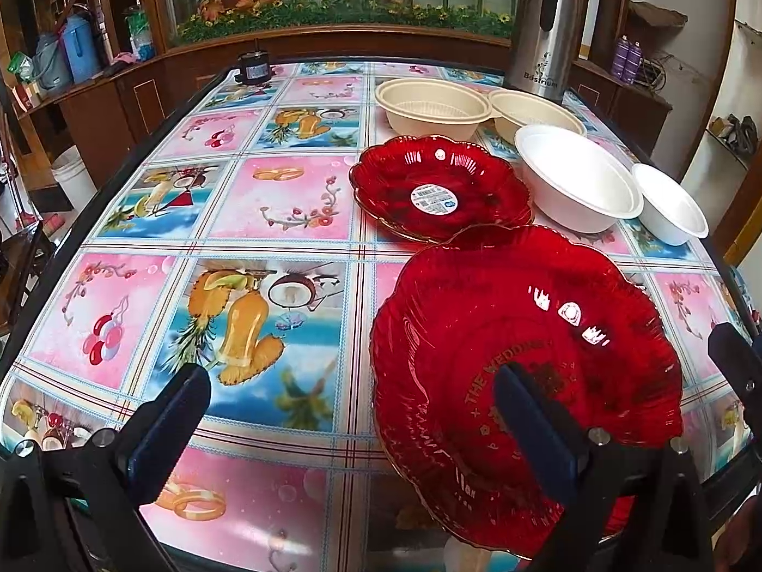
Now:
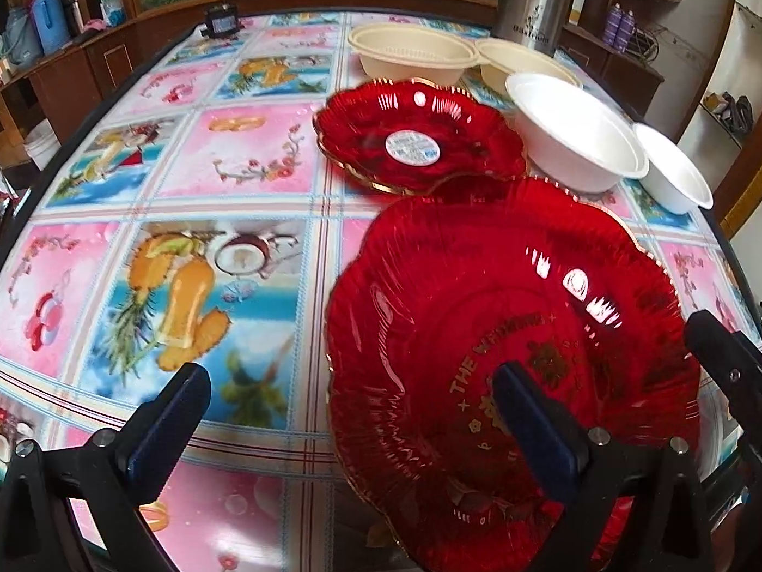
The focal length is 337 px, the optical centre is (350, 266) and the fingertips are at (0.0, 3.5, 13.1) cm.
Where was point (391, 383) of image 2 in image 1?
[420, 394]
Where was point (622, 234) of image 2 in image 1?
[614, 271]
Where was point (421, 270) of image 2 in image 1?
[441, 305]
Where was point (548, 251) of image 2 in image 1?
[548, 288]
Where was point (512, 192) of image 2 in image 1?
[517, 239]
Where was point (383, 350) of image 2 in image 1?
[413, 369]
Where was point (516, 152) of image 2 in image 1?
[523, 202]
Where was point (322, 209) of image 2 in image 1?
[358, 254]
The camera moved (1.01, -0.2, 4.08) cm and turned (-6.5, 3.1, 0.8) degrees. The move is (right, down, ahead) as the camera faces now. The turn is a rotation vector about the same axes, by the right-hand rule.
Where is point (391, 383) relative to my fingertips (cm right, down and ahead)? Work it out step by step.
Match in image 1: (420, 394)
Lens distortion: too large to triangulate
Depth by eye ≈ 13.6 cm
Right of the camera ≈ 1.8 cm
Down from the camera ≈ 4.9 cm
Offset = (right, down, depth) − fingertips = (1.8, 4.9, 13.6) − (0.0, 3.5, 13.1) = (1.8, 1.4, 0.5) cm
Between the fingers? maybe
